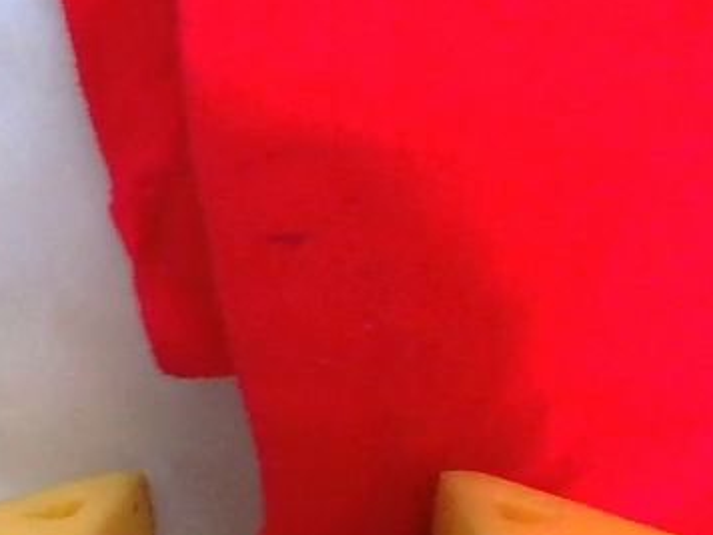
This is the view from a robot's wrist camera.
How far away from the viewer does the point at (9,319) sit (inches)? Leave out the unit.
3.4
Depth of the point at (327,281) from the viewer (inches)? Leave out the unit.
3.4
The point at (327,281) and the point at (455,475): distance (inches)? Leave out the unit.
1.0
Where along the depth axis is the point at (455,475), counting from the camera (inches)? Leave out the unit.
3.6
Estimate the distance from the camera to the point at (641,471). [inches] Leave out the unit.
4.0
Guess how far the point at (385,527) is from the lens. [inches] Leave out the unit.
3.7
